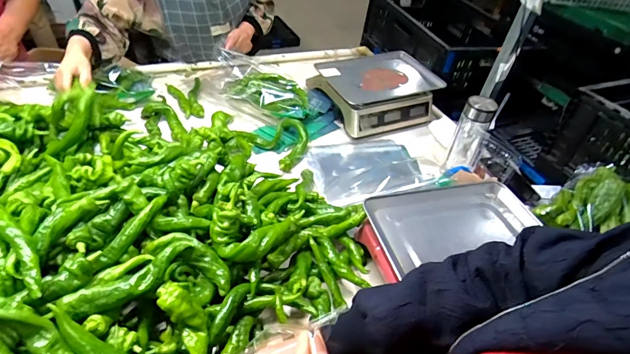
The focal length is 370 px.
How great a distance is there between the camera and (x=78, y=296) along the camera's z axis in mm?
471

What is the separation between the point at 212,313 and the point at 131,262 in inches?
5.65

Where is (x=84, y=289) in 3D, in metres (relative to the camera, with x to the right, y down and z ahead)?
(-0.304, 0.148, 0.483)

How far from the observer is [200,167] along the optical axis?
2.183ft

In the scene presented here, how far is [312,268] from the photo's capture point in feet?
2.219

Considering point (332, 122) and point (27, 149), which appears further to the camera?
point (332, 122)

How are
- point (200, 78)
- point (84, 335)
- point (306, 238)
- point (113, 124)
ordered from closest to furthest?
point (84, 335) < point (306, 238) < point (113, 124) < point (200, 78)

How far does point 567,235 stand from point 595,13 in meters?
1.128

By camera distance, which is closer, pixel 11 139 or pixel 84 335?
pixel 84 335

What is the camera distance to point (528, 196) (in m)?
1.026

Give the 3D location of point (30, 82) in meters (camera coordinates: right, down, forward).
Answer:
(-0.792, -0.265, 1.022)

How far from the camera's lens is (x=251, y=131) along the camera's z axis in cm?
100.2

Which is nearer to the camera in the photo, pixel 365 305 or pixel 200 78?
pixel 365 305

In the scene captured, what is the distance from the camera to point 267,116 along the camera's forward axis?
41.03 inches

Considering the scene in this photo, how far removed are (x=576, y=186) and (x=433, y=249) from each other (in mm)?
372

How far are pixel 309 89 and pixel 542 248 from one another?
86.2 centimetres

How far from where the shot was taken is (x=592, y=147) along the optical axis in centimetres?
80.6

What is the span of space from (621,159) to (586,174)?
3.45 inches

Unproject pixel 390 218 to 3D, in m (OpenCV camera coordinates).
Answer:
(0.137, 0.076, 0.668)

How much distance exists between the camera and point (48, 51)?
6.906ft

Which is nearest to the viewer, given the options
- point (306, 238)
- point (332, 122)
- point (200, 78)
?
point (306, 238)

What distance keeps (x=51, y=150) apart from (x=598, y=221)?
3.469 feet

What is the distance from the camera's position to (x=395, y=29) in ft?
4.734
